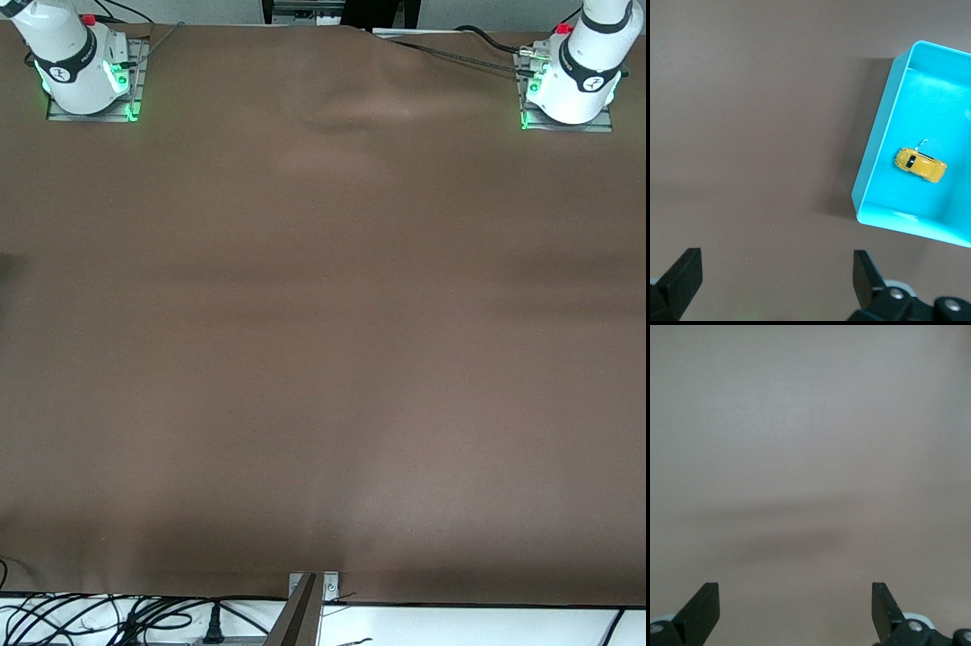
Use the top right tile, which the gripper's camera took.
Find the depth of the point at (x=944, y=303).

3.9 in

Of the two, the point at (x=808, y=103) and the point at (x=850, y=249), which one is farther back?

the point at (x=850, y=249)

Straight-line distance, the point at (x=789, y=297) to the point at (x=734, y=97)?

19.3 in

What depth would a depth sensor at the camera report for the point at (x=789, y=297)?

24.8 in

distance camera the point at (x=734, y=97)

19.9 in

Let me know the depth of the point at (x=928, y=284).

25.3 in

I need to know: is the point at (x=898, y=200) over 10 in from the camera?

yes

